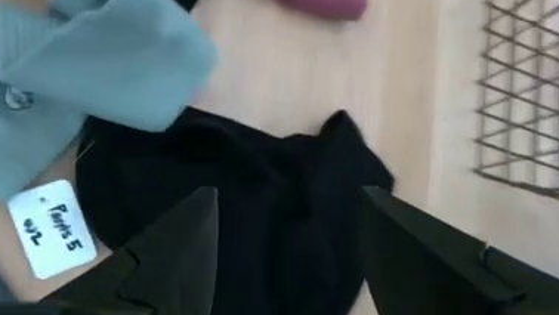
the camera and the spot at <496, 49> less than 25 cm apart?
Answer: No
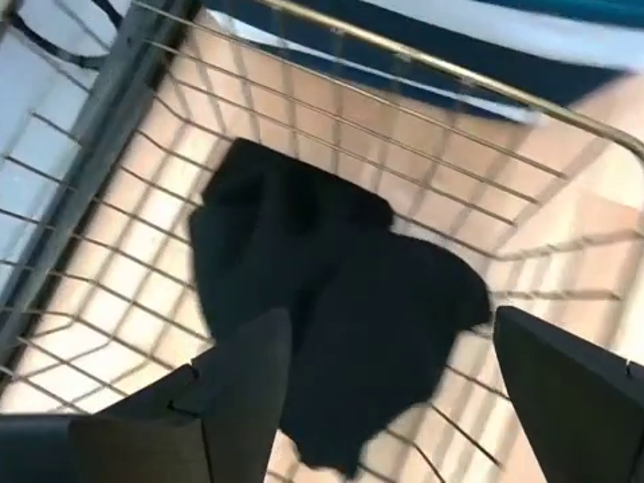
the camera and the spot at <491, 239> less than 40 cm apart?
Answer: Yes
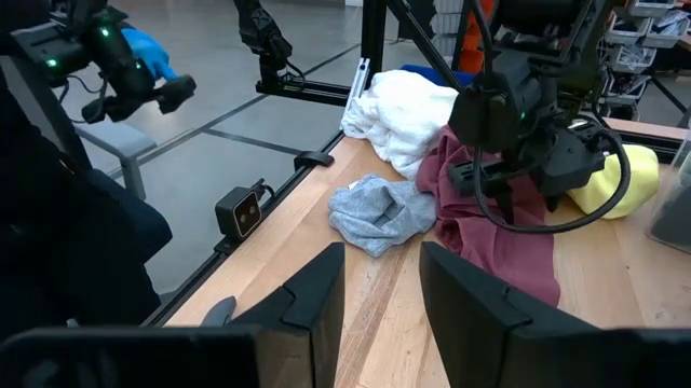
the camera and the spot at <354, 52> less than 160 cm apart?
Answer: No
